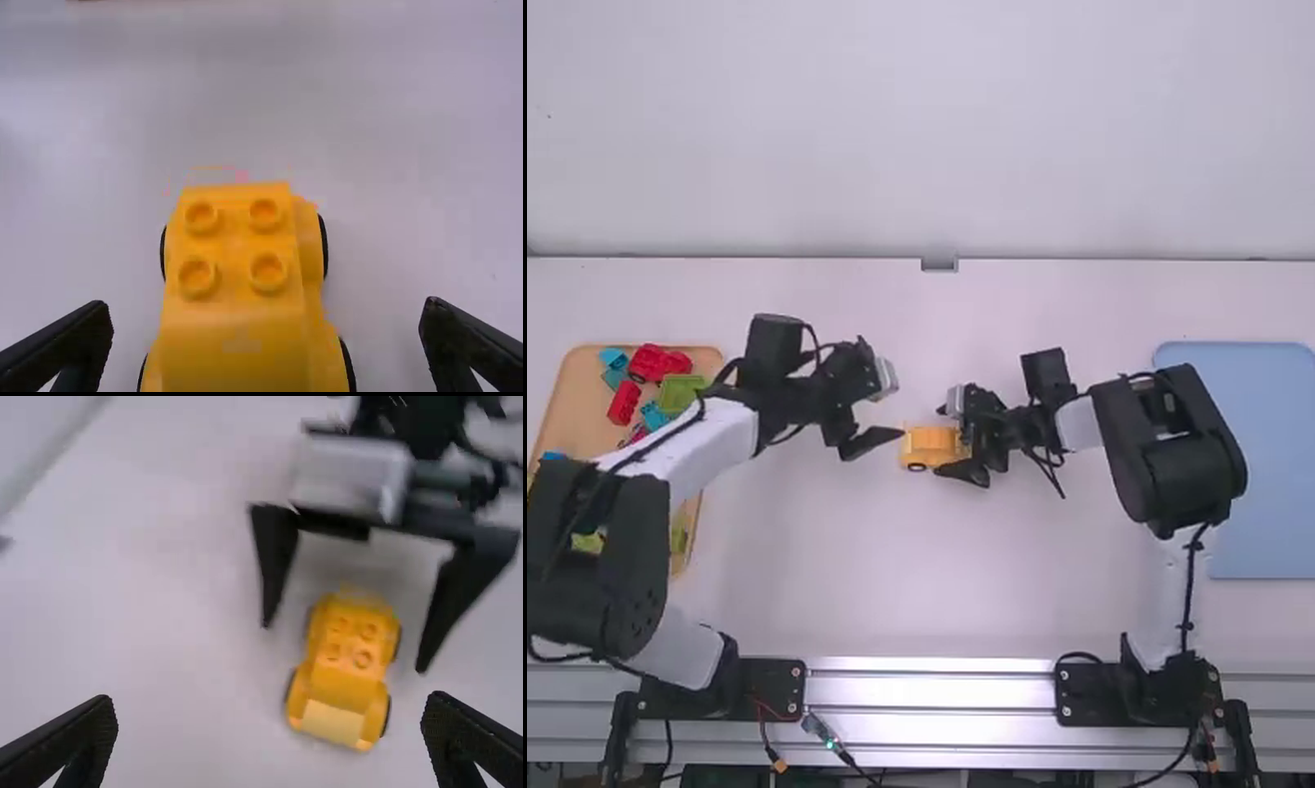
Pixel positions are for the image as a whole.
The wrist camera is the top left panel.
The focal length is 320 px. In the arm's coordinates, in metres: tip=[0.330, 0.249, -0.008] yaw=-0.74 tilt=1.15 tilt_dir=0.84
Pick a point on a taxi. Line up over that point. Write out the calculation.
Taxi: pixel (238, 303)
Spot straight below the gripper: (264, 317)
Gap right in the picture ≈ -0.006 m
Gap up in the picture ≈ -0.004 m
Picture right, in the arm's axes = (cos(yaw), sin(yaw)) = (cos(-0.74), sin(-0.74)) = (0.738, -0.674)
Picture up, in the arm's axes = (-sin(yaw), cos(yaw)) = (0.674, 0.738)
Move = gap right × picture right + gap up × picture up = -0.006 × (0.738, -0.674) + (-0.004) × (0.674, 0.738) = (-0.007, 0.001) m
Goal = tip + move = (0.330, 0.249) + (-0.007, 0.001) = (0.323, 0.250) m
Distance to move = √((-0.007)² + 0.001²) = 0.007 m
Lined up already (within 0.02 m)? 0.007 < 0.02, so yes
